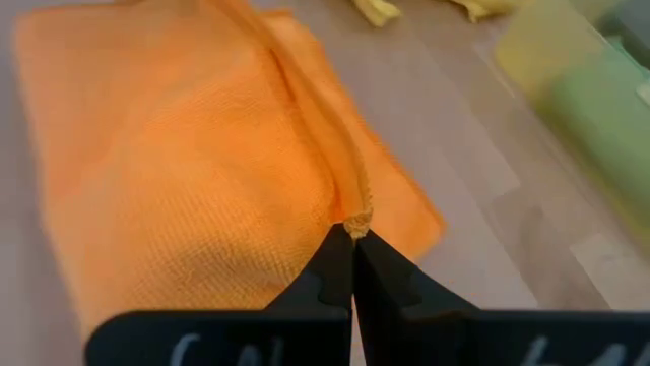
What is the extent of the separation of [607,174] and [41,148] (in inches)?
14.20

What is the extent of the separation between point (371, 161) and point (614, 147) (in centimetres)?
18.7

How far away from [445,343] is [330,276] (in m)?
0.035

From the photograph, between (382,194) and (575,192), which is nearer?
(382,194)

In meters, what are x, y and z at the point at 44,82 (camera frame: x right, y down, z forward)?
(-0.143, -0.051, 0.167)

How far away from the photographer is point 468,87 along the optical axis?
266mm

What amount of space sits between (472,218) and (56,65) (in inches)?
9.91

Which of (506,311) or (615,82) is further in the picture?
(615,82)

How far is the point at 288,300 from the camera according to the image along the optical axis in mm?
60

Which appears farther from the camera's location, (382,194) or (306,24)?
(306,24)

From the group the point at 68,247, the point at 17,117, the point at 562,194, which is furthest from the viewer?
the point at 562,194

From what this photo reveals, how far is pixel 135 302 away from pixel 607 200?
307mm

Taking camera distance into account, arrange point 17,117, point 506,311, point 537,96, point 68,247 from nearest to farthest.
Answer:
point 506,311
point 68,247
point 17,117
point 537,96

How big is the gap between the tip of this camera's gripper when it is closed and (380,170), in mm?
103

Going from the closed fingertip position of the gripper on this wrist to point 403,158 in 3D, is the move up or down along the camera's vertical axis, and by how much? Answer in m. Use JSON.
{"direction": "up", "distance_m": 0.035}

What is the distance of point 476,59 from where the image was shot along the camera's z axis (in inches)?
11.27

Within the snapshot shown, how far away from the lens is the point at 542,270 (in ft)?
0.664

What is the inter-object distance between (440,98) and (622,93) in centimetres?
12.9

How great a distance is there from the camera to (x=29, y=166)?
0.532 ft

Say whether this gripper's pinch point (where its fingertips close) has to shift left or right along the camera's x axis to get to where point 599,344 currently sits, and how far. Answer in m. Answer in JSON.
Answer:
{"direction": "right", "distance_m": 0.019}

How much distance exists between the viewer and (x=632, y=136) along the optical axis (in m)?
0.232

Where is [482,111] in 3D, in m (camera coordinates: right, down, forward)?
(0.124, -0.056, 0.258)

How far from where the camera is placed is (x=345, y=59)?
0.814 feet

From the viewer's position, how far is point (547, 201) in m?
0.230

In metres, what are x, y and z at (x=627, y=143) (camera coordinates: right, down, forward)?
(0.216, -0.028, 0.234)

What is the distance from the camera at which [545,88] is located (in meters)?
0.267

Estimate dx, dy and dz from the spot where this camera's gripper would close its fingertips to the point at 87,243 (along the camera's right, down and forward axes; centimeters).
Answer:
(-10.9, 0.7, 2.6)
